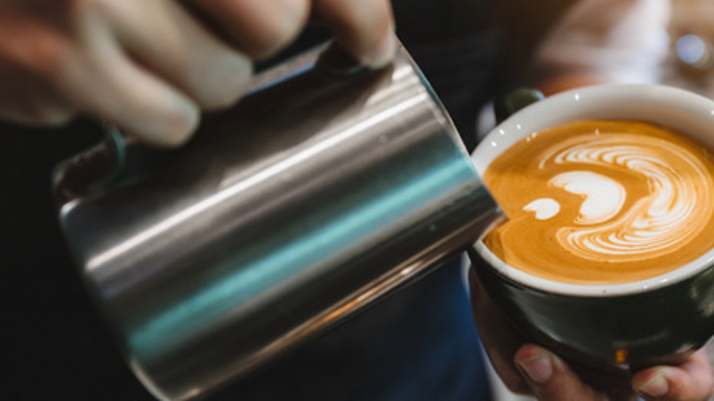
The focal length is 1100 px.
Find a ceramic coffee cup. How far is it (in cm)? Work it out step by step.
Position in the image: (652, 298)
Opposite edges: (587, 363), (689, 93)
Size in the image = √((689 - 587)² + (363 - 93)²) = 289 px
Real size ≈ 9.4 cm
Distance from the camera = focal length × real size / size in the image = 1100 × 9.4 / 289 = 35.8 cm
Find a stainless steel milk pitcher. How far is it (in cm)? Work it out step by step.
Position in the image: (270, 219)
Opposite edges: (93, 296), (456, 135)
Size in the image = √((456 - 93)² + (296 - 135)²) = 397 px
Real size ≈ 11.8 cm
Distance from the camera = focal length × real size / size in the image = 1100 × 11.8 / 397 = 32.7 cm
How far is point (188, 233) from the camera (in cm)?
31.7
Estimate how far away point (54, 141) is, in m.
0.505
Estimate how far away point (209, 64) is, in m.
0.286
